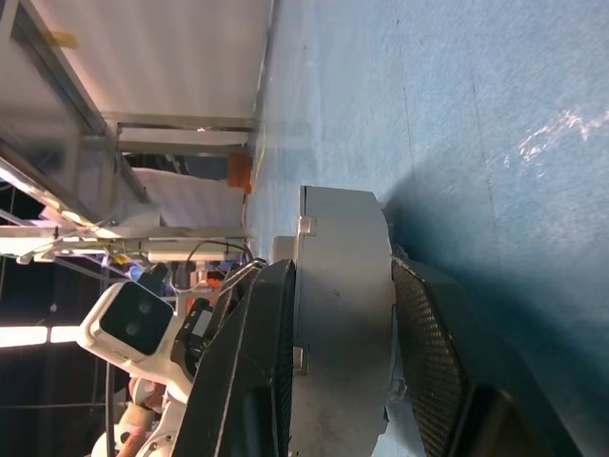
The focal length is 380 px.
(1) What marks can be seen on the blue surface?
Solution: The blue surface has thin dark lines and some pale, shiny scuffs on it.
(2) camera to the spot at pixel 106,108 distance pls
Report lengths in inches.
Solution: Approx. 34.3 in.
(3) Give me the depth of the spot at pixel 319,434. Report lengths in inches.
Solution: Approx. 3.7 in.
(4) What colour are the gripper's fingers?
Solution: Black
(5) Nearer to camera: the spot at pixel 272,334, or the spot seen at 343,314?
Solution: The spot at pixel 272,334.
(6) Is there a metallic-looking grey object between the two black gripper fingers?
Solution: Yes, a grey, metallic-looking object is between the two black fingers.
